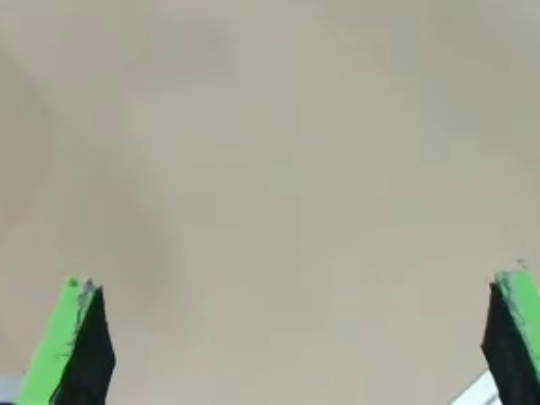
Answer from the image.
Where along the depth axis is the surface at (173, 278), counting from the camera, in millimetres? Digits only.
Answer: 437
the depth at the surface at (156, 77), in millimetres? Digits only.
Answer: 431
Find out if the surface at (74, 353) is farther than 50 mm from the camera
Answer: Yes
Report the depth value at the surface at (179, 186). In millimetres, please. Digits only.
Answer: 435
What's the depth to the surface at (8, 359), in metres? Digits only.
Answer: 0.430
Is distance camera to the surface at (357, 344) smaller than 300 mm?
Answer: No
